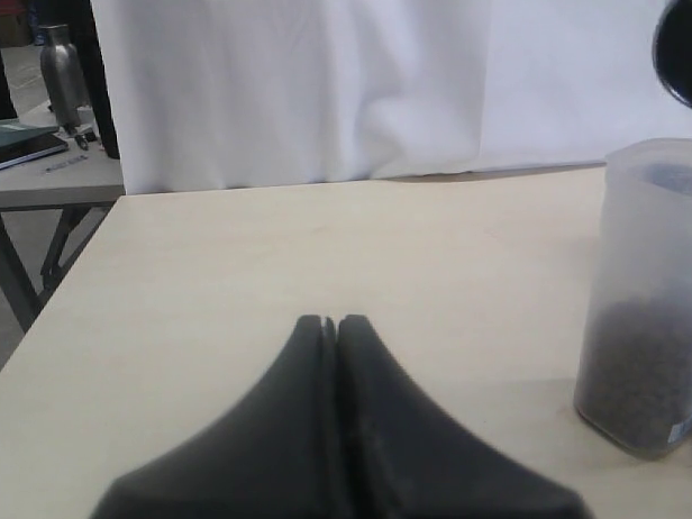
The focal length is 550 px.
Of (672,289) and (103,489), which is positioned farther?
(103,489)

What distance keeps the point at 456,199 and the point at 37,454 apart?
0.460 m

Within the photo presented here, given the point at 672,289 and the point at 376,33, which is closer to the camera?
the point at 672,289

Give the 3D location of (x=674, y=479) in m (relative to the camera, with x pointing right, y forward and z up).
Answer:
(0.174, 0.303, -0.116)

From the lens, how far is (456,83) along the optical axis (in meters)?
0.613

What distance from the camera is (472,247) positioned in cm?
53.2

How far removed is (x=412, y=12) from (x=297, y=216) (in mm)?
247

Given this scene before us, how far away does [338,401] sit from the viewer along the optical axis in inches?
4.22

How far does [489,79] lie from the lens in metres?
0.614

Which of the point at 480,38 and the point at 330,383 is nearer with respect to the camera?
the point at 330,383

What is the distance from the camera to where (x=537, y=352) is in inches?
15.72

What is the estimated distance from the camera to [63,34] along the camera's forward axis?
818 millimetres

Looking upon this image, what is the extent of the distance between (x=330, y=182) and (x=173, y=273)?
241 mm

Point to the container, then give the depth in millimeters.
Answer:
[645, 292], 261 millimeters

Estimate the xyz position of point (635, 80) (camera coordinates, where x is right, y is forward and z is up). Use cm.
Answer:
(33.7, 64.5, 20.9)

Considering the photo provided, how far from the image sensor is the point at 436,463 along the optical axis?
0.064 metres

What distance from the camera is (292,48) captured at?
57.9 centimetres

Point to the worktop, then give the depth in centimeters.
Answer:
(355, 248), 53.6 centimeters

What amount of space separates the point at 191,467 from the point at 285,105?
0.588 m
